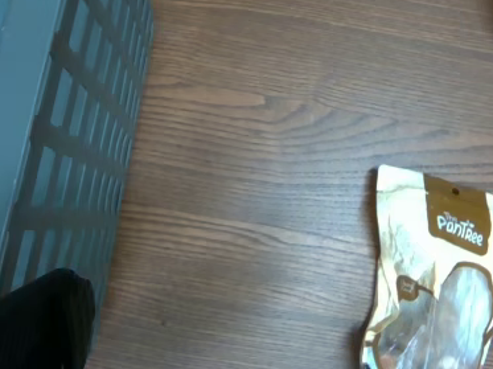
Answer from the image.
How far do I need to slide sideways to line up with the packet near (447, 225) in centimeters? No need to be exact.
right: 13cm

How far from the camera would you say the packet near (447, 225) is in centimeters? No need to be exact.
37cm

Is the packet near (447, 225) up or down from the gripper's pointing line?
down

